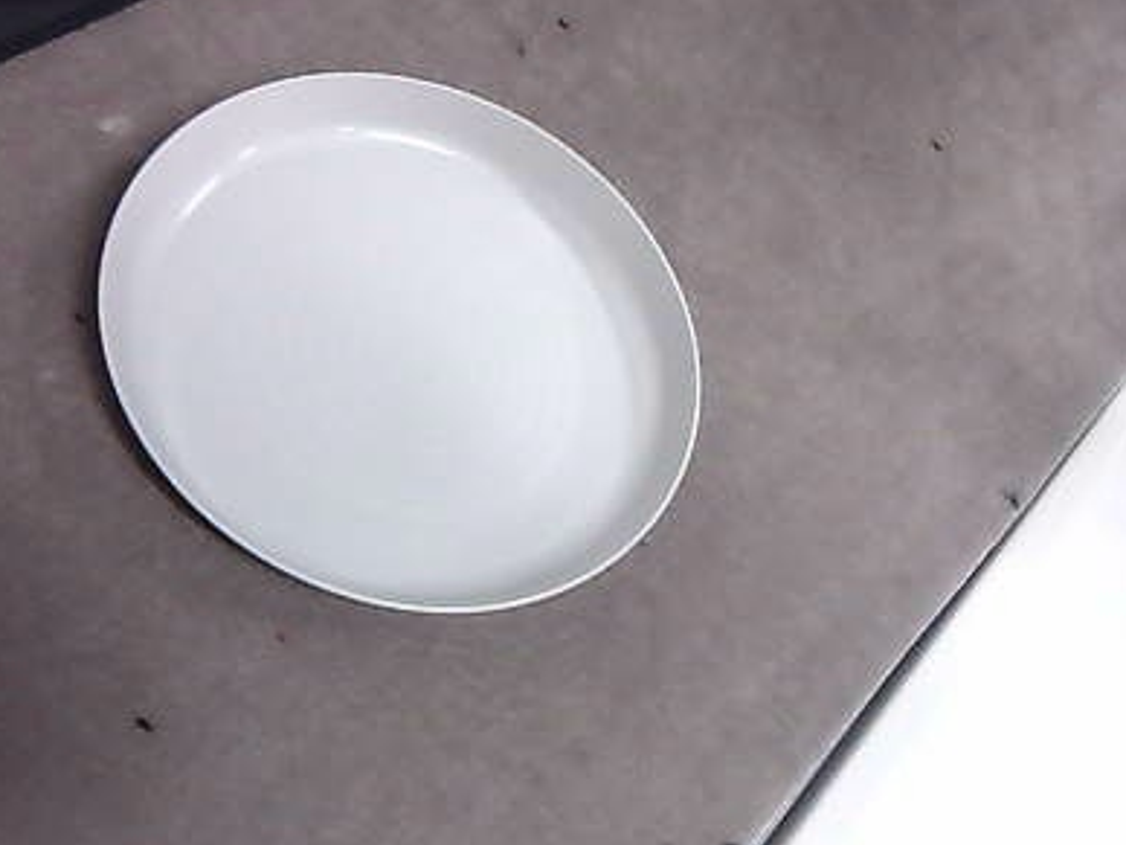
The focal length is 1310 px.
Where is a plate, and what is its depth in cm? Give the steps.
Pixel: (396, 341)
Endpoints: (117, 212), (683, 474)
Size in the image = √((683 - 117)² + (474 - 212)²) = 624 px
Real size ≈ 18.8 cm
Distance = focal length × real size / size in the image = 1310 × 18.8 / 624 = 39.5 cm
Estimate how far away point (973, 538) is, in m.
0.498
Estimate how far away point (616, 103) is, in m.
0.500
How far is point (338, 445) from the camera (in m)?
0.403
